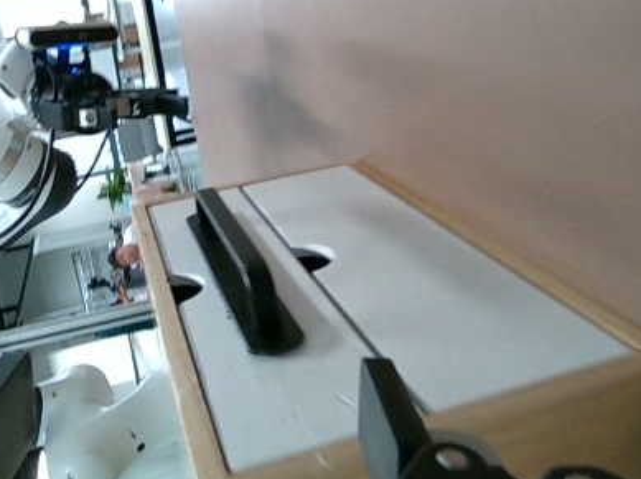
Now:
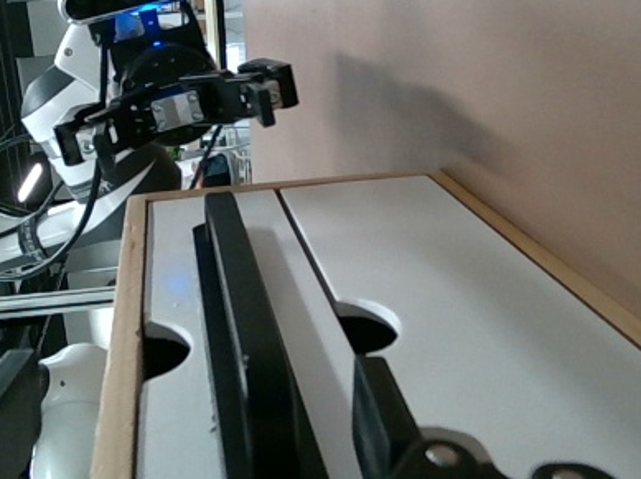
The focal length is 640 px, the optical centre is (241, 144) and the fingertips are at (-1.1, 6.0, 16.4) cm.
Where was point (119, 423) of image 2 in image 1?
[171, 322]
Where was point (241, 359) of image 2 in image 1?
[244, 266]
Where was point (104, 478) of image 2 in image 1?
[171, 345]
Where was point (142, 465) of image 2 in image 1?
[191, 338]
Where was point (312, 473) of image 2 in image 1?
[287, 321]
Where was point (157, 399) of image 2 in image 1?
[190, 310]
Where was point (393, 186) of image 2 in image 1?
[324, 175]
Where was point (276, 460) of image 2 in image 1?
[268, 318]
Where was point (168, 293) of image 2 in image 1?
[180, 258]
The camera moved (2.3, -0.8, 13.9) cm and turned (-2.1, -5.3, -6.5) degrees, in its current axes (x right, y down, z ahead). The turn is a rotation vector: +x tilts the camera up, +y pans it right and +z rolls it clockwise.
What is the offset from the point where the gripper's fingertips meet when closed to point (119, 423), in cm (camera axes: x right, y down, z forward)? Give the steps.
Match in image 1: (171, 322)
Lens distortion: small
Corrected for the turn = (171, 322) rotated by (2.1, 5.3, 6.5) degrees = (213, 290)
Parallax in y = 290 - 423 = -133 px
Pixels from centre = 290 - 144 = 146 px
Depth = (focal length × move down - pixels from centre × move ahead) / parallax = (640 × (-0.8) - 146 × 13.9) / (-133) = (-512 - 2029.4) / (-133) = -2541.4 / (-133) = 19.1 cm
Right of the camera = (x - centre x) × depth / focal length = (119 - 241) × 19.1 / 640 = -3.6 cm
Down from the camera = (y - centre y) × depth / focal length = (423 - 144) × 19.1 / 640 = 8.3 cm
From the fingertips = (right, down, depth) - fingertips = (-3.6, 8.3, 19.1) - (-1.1, 6.0, 16.4) = (-2.5, 2.3, 2.7) cm
Between the fingers? no
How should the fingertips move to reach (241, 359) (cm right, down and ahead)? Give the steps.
Match in image 1: (244, 266)
Lens distortion: small
Corrected for the turn = (244, 266) rotated by (2.1, 5.3, 6.5) degrees = (291, 245)
Parallax in y = 245 - 359 = -114 px
Pixels from centre = 245 - 144 = 101 px
Depth = (focal length × move down - pixels from centre × move ahead) / parallax = (640 × (-0.8) - 101 × 13.9) / (-114) = (-512 - 1403.9) / (-114) = -1915.9 / (-114) = 16.8 cm
Right of the camera = (x - centre x) × depth / focal length = (241 - 241) × 16.8 / 640 = 0.0 cm
Down from the camera = (y - centre y) × depth / focal length = (359 - 144) × 16.8 / 640 = 5.6 cm
From the fingertips = (right, down, depth) - fingertips = (0.0, 5.6, 16.8) - (-1.1, 6.0, 16.4) = (1.1, -0.4, 0.4) cm
Between the fingers? yes
